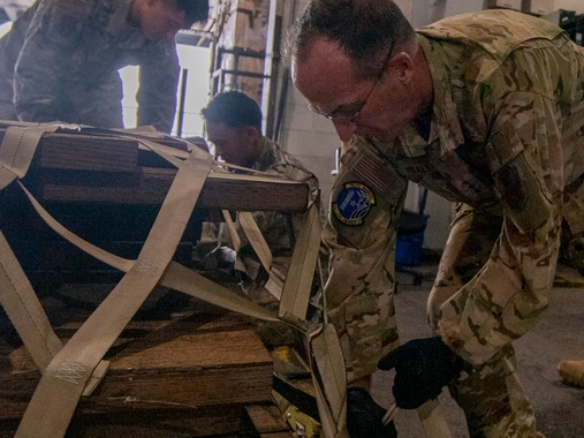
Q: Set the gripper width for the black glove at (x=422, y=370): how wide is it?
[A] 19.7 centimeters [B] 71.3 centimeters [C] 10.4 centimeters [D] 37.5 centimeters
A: C
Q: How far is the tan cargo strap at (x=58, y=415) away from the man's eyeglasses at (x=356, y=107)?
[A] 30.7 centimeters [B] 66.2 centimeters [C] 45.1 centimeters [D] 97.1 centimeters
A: B
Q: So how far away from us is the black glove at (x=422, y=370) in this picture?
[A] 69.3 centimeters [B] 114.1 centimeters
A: B
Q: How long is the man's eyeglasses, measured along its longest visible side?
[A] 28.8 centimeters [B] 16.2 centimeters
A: B
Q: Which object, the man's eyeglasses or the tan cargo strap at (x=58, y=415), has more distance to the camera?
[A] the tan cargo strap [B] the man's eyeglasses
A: B
